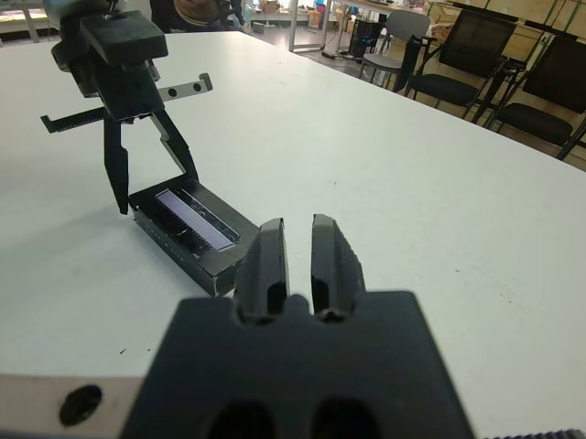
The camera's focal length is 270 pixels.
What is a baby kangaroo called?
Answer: A joey
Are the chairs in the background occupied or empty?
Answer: The black chairs at the upper right are empty.
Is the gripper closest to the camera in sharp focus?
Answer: No, the nearest part of the gripper looks blurry.
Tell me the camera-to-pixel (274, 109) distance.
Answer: 443 mm
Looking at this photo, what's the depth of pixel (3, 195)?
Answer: 233 mm
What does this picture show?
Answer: A robot gripper in the foreground faces a white table where another dark gripper is at a flat black rectangular object, with chairs and room clutter behind.
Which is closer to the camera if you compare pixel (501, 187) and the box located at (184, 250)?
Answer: the box located at (184, 250)
